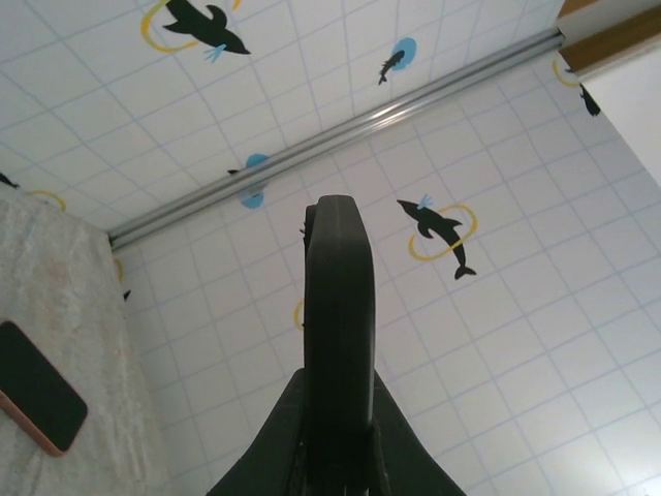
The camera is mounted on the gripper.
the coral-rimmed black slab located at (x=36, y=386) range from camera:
0.428 m
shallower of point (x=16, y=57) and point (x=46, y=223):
point (x=16, y=57)
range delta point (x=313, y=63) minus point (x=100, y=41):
0.163 m
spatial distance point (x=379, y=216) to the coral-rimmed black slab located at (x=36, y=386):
0.560 m
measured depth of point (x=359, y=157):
0.789 m
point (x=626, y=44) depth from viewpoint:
1.110 m
